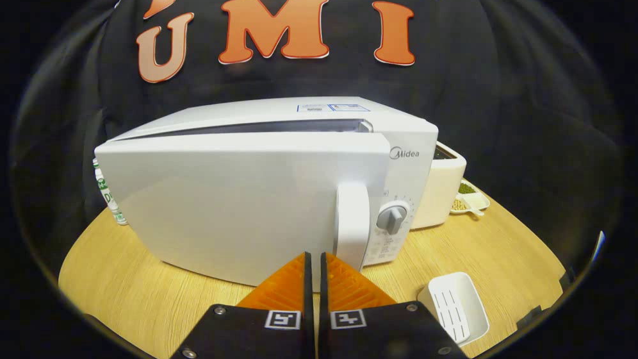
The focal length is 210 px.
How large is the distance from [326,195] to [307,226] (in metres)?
0.038

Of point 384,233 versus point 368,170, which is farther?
point 384,233

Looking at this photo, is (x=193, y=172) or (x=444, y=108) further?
(x=444, y=108)

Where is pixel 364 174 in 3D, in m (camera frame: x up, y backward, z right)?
(0.003, -0.137, 0.030)

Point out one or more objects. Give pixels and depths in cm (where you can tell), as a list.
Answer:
- microwave door [243,212]: 15.9 cm
- handle [352,225]

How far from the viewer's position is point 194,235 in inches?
7.28

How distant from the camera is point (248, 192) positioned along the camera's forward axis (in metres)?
0.147

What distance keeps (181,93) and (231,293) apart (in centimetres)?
69.3

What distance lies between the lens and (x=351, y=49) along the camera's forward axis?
512 millimetres

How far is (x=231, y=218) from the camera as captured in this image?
164 millimetres

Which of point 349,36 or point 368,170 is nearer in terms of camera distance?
point 368,170

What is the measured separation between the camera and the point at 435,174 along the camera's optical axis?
290 millimetres

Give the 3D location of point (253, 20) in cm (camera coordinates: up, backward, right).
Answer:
(54.8, -43.2, -19.4)

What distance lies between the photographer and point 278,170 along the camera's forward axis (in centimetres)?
13.6

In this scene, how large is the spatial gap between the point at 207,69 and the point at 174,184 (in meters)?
0.593

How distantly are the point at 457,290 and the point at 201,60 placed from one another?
88.2 centimetres

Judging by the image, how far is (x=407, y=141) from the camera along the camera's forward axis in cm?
16.7

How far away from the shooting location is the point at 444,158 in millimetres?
296
